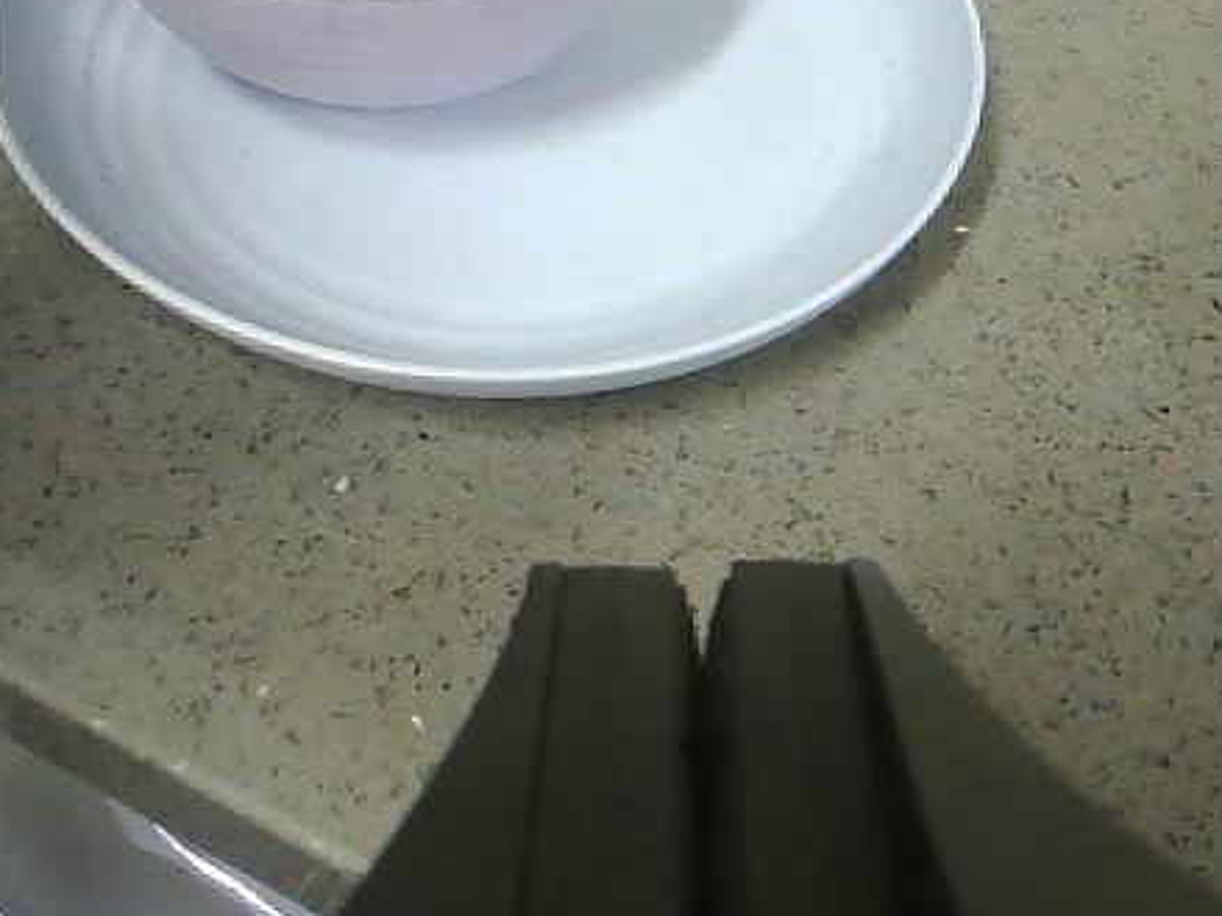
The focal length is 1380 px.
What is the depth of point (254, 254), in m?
0.285
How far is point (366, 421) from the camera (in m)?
0.270
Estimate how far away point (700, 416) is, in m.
0.280
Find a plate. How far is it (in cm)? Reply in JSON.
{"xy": [624, 218], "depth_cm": 30.7}
